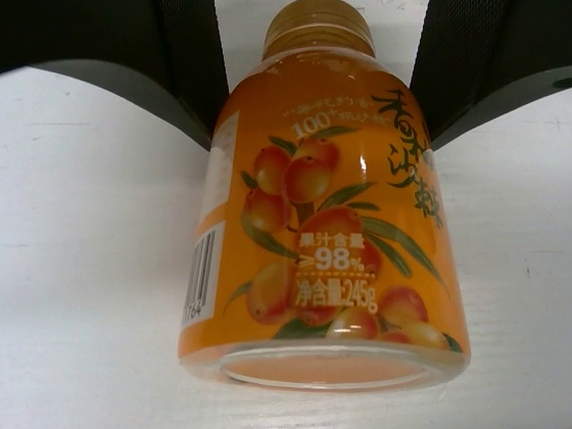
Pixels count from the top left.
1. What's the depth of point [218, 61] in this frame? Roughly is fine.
About 0.12 m.
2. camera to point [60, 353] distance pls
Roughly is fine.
About 0.13 m.
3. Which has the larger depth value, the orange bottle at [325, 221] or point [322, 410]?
Point [322, 410].
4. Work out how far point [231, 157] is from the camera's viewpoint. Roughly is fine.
About 0.10 m.
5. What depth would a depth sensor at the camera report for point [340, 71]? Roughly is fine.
About 0.10 m.
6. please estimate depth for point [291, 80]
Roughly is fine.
About 0.10 m.
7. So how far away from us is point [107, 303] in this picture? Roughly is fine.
About 0.14 m.
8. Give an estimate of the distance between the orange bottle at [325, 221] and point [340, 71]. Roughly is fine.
About 0.04 m.
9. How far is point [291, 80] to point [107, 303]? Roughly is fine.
About 0.10 m.
